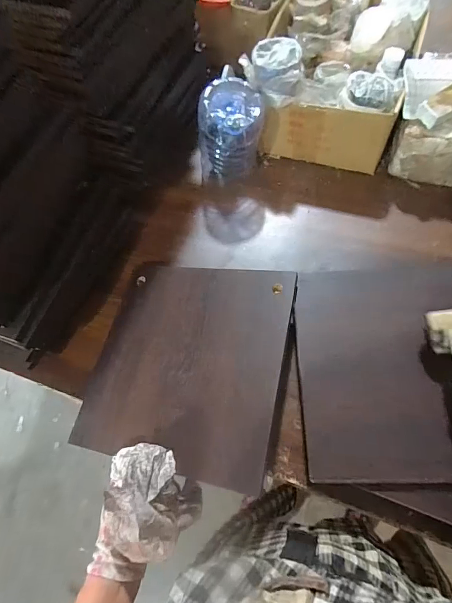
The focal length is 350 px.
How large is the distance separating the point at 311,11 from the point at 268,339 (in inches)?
23.82

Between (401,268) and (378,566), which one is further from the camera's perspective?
(401,268)

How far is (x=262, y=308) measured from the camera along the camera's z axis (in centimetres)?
47.7

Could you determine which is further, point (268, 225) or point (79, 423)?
point (268, 225)

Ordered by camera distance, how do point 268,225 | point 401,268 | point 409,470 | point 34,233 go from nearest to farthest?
point 409,470, point 34,233, point 401,268, point 268,225

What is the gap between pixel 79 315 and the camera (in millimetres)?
539

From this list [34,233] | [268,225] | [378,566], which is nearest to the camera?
[378,566]

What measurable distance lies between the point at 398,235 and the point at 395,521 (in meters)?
0.405

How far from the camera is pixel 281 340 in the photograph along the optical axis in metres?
0.450

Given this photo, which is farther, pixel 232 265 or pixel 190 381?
pixel 232 265

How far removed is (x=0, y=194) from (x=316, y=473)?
1.647ft

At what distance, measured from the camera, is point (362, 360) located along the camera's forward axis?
1.543 ft

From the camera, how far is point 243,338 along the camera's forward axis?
1.517 feet

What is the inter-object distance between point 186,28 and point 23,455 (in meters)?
1.405

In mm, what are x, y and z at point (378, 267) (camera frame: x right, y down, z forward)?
(226, -50, 522)

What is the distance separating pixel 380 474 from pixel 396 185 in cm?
46.5

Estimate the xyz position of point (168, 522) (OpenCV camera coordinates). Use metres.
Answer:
(-0.062, 0.238, 0.379)

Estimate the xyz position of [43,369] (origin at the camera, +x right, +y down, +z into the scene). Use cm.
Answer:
(-26.7, 9.9, 51.5)

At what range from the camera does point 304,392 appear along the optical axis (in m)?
0.482

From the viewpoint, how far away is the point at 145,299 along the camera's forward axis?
0.552 m

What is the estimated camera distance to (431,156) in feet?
1.798

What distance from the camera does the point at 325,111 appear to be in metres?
0.550

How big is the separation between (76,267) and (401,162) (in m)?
0.548
